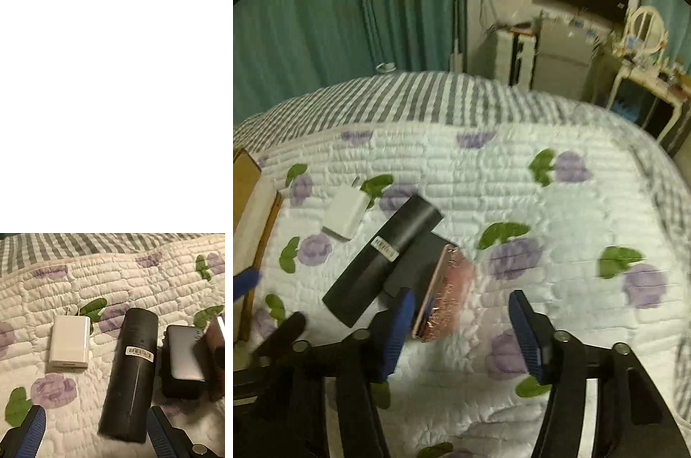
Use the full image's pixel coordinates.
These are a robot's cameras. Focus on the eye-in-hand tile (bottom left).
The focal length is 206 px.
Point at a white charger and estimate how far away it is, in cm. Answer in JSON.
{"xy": [70, 343], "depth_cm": 20.2}
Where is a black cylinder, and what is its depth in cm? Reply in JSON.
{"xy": [131, 372], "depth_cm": 18.3}
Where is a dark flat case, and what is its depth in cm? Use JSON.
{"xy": [183, 359], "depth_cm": 17.1}
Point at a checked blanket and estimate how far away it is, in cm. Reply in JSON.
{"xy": [70, 243], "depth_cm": 29.0}
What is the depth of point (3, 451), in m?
0.073
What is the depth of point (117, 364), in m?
0.196
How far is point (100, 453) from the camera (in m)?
0.155
